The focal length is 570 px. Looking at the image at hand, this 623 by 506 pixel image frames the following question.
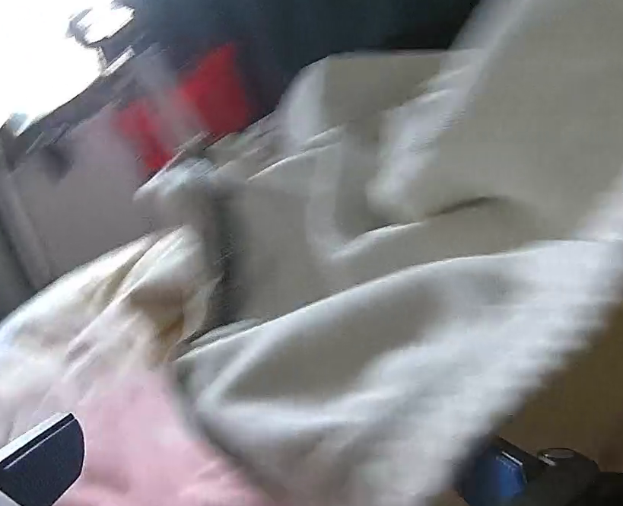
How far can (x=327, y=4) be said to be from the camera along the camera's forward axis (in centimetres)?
151.4

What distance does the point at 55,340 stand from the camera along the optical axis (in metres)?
0.46

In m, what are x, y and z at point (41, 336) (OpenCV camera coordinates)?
(-0.247, 0.076, 0.474)

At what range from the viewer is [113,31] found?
1.03 meters

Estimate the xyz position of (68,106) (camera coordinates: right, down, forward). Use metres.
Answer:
(-0.734, -0.459, 1.578)

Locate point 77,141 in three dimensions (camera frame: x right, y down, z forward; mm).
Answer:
(-706, -345, 1594)

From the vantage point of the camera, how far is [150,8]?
4.772 feet

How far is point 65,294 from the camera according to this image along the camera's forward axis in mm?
530

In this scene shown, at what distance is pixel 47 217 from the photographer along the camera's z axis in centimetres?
164.9

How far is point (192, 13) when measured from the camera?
1.47 metres

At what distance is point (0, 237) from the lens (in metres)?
0.94

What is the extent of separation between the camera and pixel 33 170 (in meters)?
1.61

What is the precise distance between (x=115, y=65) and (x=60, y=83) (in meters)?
0.69
